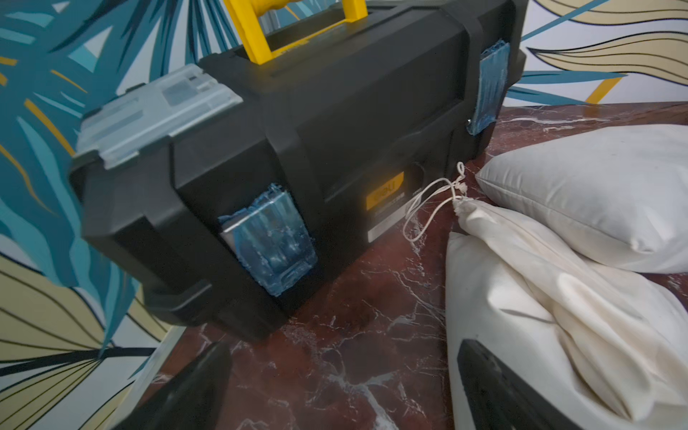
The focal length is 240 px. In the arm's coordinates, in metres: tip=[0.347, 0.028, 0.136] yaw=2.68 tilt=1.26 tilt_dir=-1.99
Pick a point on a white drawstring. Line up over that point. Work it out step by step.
White drawstring: pixel (416, 205)
Where the gripper would land: (366, 412)
Offset right in the picture ≈ 0.076 m
Offset up in the picture ≈ 0.181 m
Picture right, in the arm's axes = (cos(yaw), sin(yaw)) = (cos(2.68), sin(2.68)) = (-0.895, 0.445)
Picture up, in the arm's axes = (-sin(yaw), cos(yaw)) = (-0.445, -0.895)
Move = offset right × picture right + offset up × picture up = 0.076 × (-0.895, 0.445) + 0.181 × (-0.445, -0.895) = (-0.149, -0.128) m
New position = tip + move = (0.347, 0.028) + (-0.149, -0.128) = (0.198, -0.100) m
Length of the move = √((-0.149)² + (-0.128)²) = 0.196 m
Lined up before moving (within 0.02 m)? 0.196 ≥ 0.02, so no
